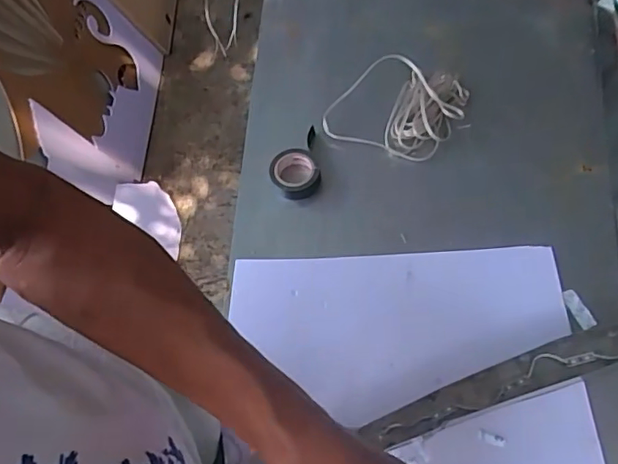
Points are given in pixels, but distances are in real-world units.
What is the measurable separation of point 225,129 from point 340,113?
1038mm

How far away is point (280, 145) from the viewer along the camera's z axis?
0.595 m

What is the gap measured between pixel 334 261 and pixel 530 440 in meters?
0.235

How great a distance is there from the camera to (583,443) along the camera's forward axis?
45.9 centimetres

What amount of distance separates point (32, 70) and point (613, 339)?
4.188ft

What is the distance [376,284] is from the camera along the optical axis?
541 mm

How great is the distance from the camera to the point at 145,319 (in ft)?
1.015

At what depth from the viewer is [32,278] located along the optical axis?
329 mm

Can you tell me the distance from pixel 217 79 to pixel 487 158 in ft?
4.122

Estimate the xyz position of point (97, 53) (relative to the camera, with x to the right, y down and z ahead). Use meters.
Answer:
(-0.593, -0.499, 1.510)

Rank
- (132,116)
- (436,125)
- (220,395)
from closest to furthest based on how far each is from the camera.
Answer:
1. (220,395)
2. (436,125)
3. (132,116)

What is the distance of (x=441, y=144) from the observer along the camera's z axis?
0.594 meters

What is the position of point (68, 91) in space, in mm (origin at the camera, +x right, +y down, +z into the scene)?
(-597, -348, 1346)

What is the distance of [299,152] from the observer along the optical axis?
0.595 meters

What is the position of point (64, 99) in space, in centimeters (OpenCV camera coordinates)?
(-59.6, -32.4, 132.2)

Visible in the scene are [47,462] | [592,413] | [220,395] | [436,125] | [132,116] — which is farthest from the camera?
[132,116]

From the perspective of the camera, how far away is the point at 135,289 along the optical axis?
0.317 meters

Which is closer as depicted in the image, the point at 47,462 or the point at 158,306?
the point at 47,462

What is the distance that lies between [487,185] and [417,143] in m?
0.088

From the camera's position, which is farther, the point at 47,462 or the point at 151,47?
the point at 151,47

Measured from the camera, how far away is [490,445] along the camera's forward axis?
465 millimetres

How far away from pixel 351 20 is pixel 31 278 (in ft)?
1.766

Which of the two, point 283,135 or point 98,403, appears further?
point 283,135
